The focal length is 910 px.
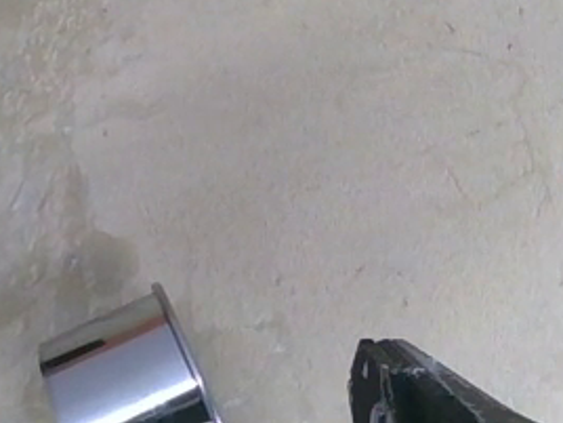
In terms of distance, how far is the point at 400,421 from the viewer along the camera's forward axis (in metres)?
0.137

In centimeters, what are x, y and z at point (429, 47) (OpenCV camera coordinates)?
(4.6, -5.2, 29.0)

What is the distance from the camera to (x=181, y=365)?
0.696 ft

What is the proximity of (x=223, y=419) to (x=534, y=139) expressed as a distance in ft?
0.431

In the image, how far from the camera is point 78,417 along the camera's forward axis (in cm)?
20.7

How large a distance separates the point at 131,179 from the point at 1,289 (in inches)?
1.95

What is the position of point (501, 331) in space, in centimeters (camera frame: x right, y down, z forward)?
(6.7, 3.7, 28.8)

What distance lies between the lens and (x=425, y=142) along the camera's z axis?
0.942 feet

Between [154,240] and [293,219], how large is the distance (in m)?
0.043

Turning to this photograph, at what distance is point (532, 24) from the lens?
0.981 feet

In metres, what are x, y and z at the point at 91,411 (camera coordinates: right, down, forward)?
(-0.045, 0.047, 0.208)

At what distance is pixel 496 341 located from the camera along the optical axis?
287 mm

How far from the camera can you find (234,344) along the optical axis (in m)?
0.268

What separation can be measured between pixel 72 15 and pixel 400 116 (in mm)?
105

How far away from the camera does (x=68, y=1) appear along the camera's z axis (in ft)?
0.870

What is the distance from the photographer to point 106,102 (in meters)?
0.265
